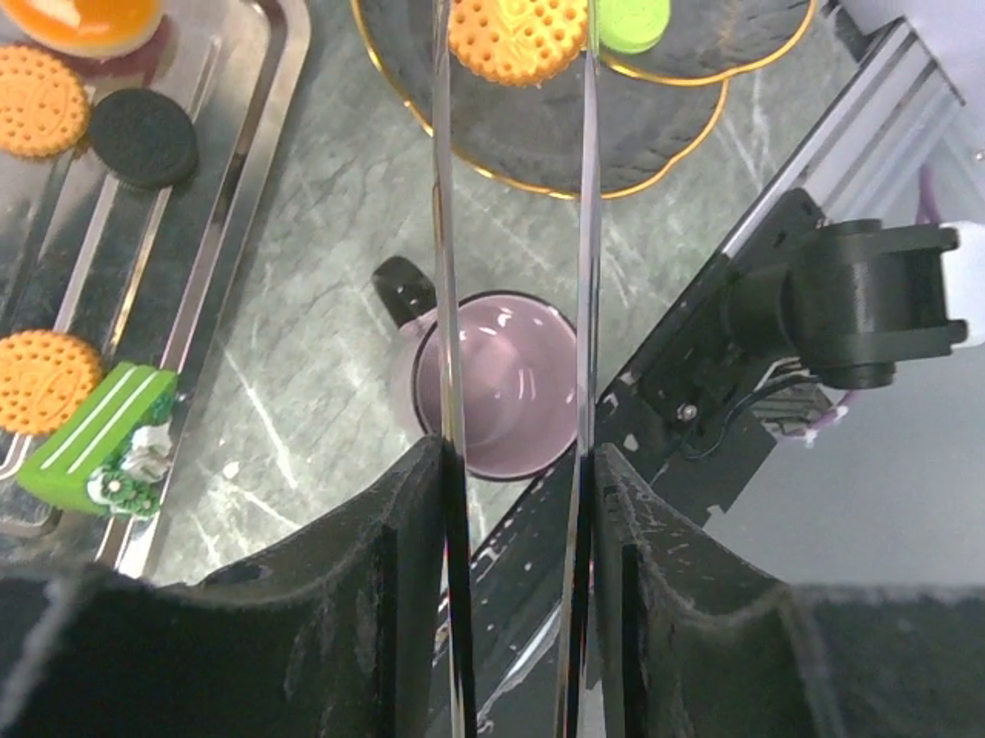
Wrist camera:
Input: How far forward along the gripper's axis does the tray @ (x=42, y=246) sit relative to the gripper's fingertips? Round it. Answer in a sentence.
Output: The tray @ (x=42, y=246) lies ahead of the gripper tips, along the gripper axis, by 0.16 metres.
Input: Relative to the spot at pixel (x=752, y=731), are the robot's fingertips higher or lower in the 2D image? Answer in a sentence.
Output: The robot's fingertips are higher in the 2D image.
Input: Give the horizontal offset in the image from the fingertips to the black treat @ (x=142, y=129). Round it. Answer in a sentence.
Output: Taken left-right from the claw, the black treat @ (x=142, y=129) is located 0.19 metres to the left.
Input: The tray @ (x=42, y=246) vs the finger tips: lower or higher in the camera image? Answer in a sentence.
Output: In the camera image, the tray @ (x=42, y=246) appears higher than the finger tips.
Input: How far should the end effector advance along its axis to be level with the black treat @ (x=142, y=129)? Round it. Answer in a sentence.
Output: The fingertips would come level with the black treat @ (x=142, y=129) after a forward move of 0.21 metres.
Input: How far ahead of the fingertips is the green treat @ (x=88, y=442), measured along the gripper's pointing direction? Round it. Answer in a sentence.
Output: The approach depth from the fingertips to the green treat @ (x=88, y=442) is about 0.08 metres.
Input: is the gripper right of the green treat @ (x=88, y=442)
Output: Yep.
